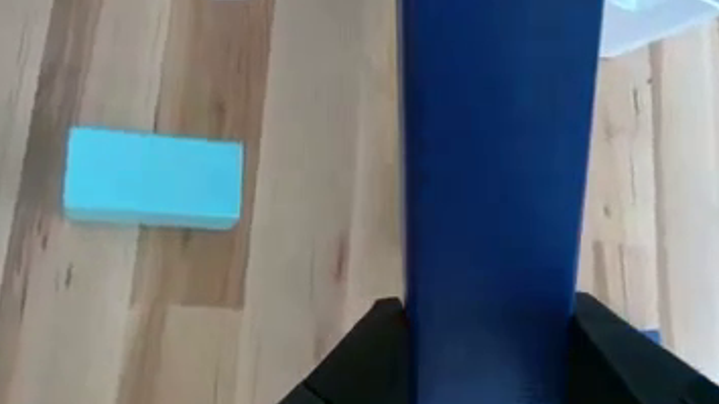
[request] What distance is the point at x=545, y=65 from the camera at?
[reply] Roughly 8.4 cm.
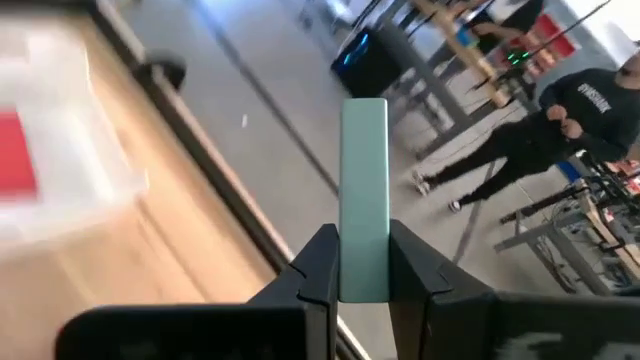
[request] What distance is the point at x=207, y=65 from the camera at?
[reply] Roughly 193.3 cm.
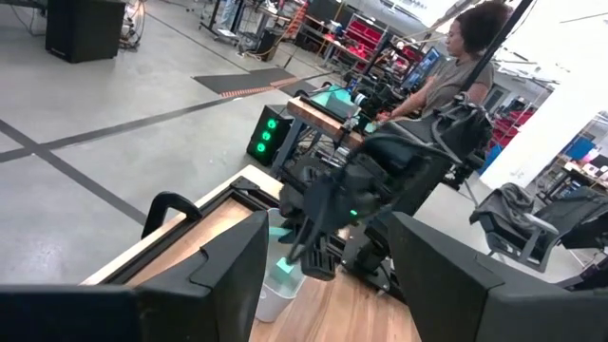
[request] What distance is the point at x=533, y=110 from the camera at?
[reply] Roughly 456.9 cm.
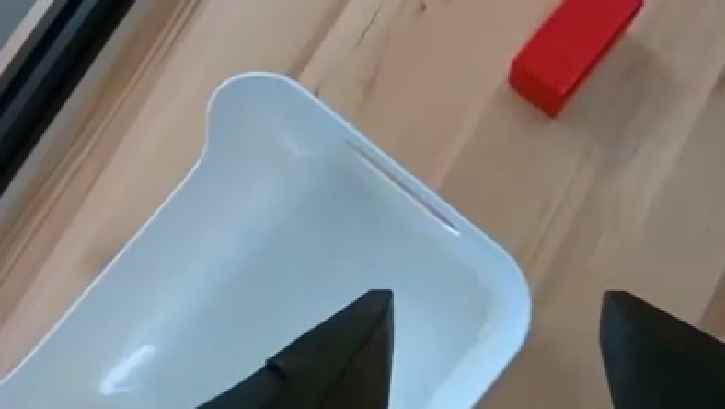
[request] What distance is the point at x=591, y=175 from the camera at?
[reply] Roughly 27.2 cm.
